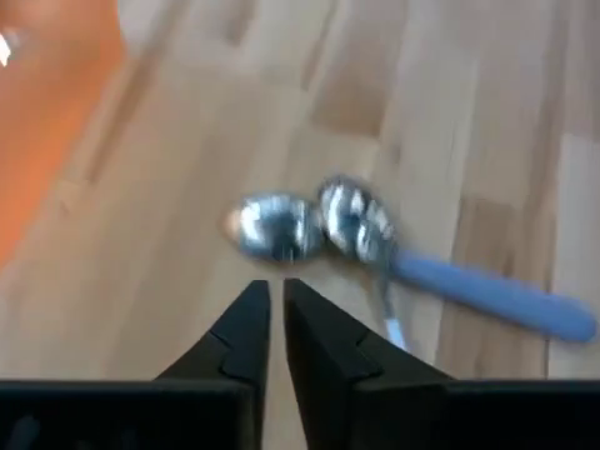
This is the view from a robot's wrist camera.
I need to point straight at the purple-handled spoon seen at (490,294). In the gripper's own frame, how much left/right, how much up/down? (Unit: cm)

You'd move 9.7 centimeters to the right and 3.1 centimeters down.

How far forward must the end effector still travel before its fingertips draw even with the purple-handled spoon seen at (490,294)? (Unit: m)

0.058 meters.

